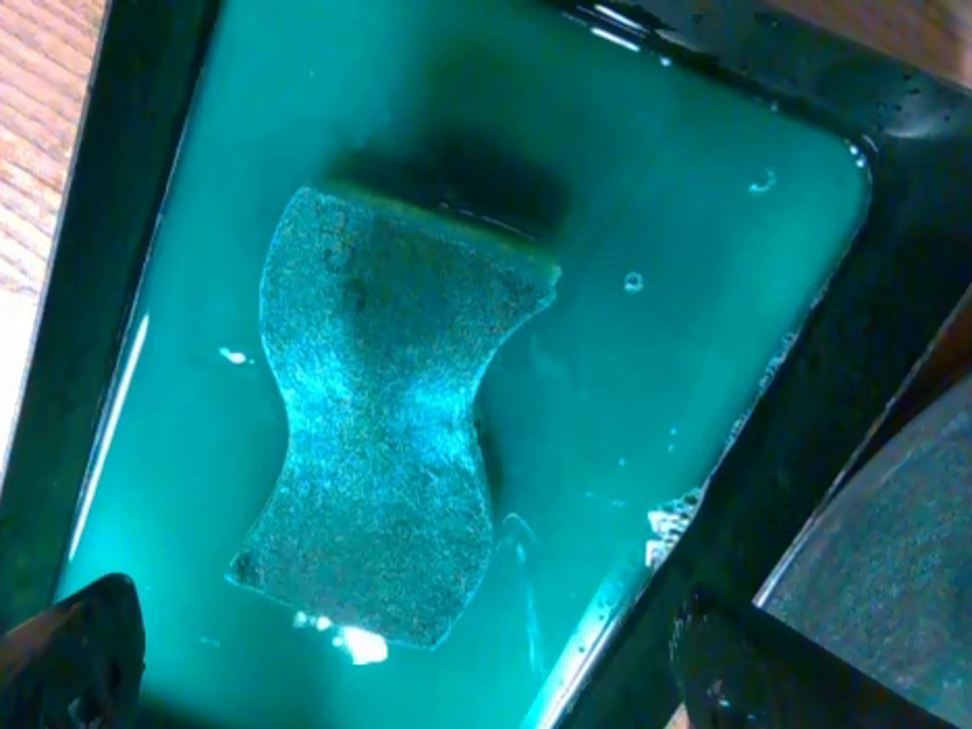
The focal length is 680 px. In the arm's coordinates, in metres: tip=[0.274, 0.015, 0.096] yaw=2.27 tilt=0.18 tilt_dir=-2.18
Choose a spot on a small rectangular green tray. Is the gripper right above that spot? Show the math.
Small rectangular green tray: pixel (71, 312)
Spot straight below the gripper: (418, 420)
Offset right in the image ≈ -0.087 m
Offset up in the image ≈ 0.025 m
Image right, in the arm's axes = (cos(yaw), sin(yaw)) = (cos(2.27), sin(2.27)) = (-0.644, 0.765)
Image up, in the arm's axes = (-sin(yaw), cos(yaw)) = (-0.765, -0.644)
Move = offset right × image right + offset up × image up = -0.087 × (-0.644, 0.765) + 0.025 × (-0.765, -0.644) = (0.037, -0.083) m
Target = tip + move = (0.274, 0.015) + (0.037, -0.083) = (0.311, -0.068) m
Length of the move = √(0.037² + (-0.083)²) = 0.091 m
Lined up (within 0.02 m)? 0.091 ≥ 0.02, so no
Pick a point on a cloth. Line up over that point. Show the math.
Cloth: pixel (393, 416)
Spot straight below the gripper: (418, 420)
Offset right in the image ≈ -0.006 m
Offset up in the image ≈ 0.000 m
Image right, in the arm's axes = (cos(yaw), sin(yaw)) = (cos(2.27), sin(2.27)) = (-0.644, 0.765)
Image up, in the arm's axes = (-sin(yaw), cos(yaw)) = (-0.765, -0.644)
Move = offset right × image right + offset up × image up = -0.006 × (-0.644, 0.765) + 0.000 × (-0.765, -0.644) = (0.004, -0.005) m
Target = tip + move = (0.274, 0.015) + (0.004, -0.005) = (0.278, 0.010) m
Length of the move = √(0.004² + (-0.005)²) = 0.006 m
Lined up before the move (within 0.02 m)? 0.006 < 0.02, so yes
